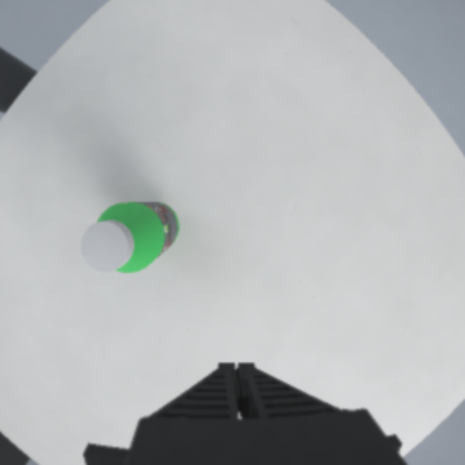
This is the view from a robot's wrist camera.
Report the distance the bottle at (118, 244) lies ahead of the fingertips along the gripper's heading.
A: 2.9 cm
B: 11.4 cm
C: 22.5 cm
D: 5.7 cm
D
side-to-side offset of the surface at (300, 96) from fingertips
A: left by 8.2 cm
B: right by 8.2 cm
B
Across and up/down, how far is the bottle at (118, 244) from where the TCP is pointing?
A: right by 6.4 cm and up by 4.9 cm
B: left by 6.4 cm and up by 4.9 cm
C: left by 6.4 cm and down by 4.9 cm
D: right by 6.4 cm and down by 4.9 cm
B
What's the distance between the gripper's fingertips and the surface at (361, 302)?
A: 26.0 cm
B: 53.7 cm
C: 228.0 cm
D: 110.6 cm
A
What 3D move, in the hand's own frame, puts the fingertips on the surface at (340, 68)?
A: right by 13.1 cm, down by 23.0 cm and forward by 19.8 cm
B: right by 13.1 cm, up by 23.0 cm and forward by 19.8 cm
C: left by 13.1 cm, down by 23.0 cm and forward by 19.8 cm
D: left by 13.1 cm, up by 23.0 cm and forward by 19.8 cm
B
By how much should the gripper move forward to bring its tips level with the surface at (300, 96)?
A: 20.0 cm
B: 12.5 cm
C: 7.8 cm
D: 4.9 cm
A
